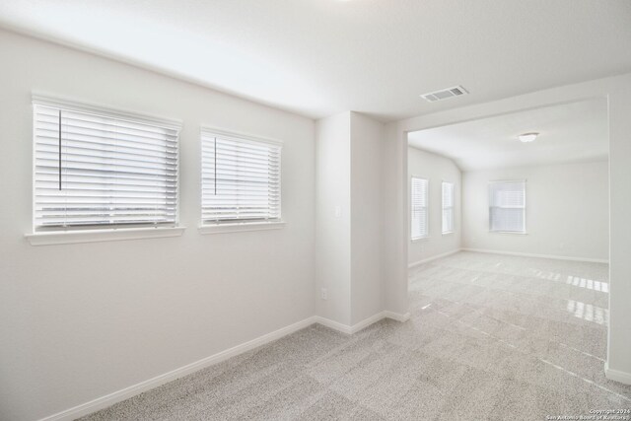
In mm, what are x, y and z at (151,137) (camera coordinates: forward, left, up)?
(2383, 1311, 583)

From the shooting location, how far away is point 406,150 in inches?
150

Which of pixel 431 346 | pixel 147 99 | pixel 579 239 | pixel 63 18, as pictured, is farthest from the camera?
pixel 579 239

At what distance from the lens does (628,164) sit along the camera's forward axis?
2355 mm

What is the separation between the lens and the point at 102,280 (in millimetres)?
2141

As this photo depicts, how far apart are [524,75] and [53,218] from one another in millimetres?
3639

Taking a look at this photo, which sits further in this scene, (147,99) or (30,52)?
(147,99)

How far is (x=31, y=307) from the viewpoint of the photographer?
188 cm

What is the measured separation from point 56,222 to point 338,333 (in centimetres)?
273

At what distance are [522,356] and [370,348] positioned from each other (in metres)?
1.41

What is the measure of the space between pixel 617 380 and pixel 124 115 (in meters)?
4.37

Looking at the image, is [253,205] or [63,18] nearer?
[63,18]

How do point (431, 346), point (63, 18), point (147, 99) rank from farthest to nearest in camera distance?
1. point (431, 346)
2. point (147, 99)
3. point (63, 18)

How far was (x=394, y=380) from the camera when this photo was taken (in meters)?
2.44

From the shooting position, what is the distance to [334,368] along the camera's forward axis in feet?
8.63

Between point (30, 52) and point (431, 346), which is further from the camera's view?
point (431, 346)

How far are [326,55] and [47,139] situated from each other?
1953mm

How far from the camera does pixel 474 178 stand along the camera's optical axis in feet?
28.9

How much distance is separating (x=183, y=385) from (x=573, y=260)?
29.0 ft

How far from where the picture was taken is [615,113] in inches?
94.7

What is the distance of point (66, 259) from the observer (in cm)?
201

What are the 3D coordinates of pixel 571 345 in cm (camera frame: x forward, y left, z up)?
(301, -258, -136)

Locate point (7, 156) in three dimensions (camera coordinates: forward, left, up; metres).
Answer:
(1.82, 1.88, 0.33)
